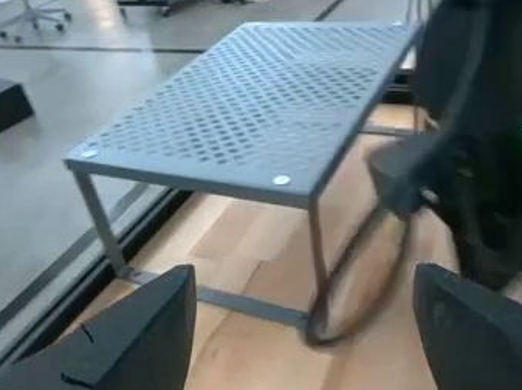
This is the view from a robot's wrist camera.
The straight-line distance between the gripper tips and the grey perforated stand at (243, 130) is 29 cm.
